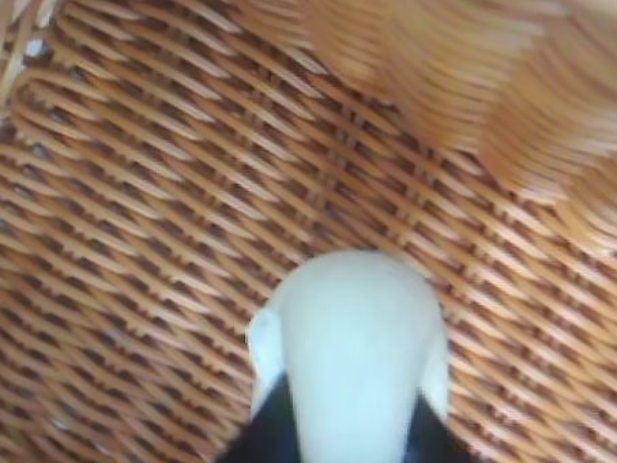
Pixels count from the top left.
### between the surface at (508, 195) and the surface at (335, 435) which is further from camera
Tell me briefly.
The surface at (508, 195), I'd say.

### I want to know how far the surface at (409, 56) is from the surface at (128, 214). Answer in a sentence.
It's about 79 millimetres.

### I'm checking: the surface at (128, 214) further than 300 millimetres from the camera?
No

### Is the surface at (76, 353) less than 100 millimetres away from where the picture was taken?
No

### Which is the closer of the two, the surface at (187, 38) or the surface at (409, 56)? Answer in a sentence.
That would be the surface at (409, 56).

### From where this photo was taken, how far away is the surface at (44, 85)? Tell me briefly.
Approximately 169 millimetres.

